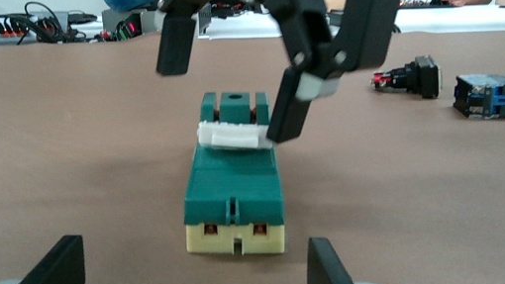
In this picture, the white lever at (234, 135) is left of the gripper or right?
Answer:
Right.
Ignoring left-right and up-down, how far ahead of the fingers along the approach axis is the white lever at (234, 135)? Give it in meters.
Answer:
About 0.029 m.
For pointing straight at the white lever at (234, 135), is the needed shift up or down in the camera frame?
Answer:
Up.
